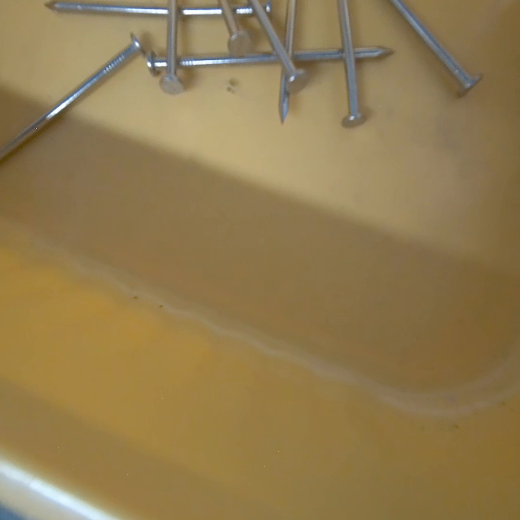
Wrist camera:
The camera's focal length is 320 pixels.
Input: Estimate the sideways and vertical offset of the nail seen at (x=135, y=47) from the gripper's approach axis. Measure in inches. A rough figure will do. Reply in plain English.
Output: The sideways and vertical offset from the gripper's axis to the nail seen at (x=135, y=47) is 2 inches left and 4 inches up.
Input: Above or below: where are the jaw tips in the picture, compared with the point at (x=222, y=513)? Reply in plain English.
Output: In the picture, the jaw tips are above the point at (x=222, y=513).
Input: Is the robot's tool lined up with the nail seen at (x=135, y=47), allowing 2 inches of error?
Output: No
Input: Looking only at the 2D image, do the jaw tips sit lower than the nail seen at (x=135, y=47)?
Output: Yes.
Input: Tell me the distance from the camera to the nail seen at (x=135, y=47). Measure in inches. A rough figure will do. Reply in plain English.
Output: The estimated depth of the nail seen at (x=135, y=47) from the camera is 4 inches.
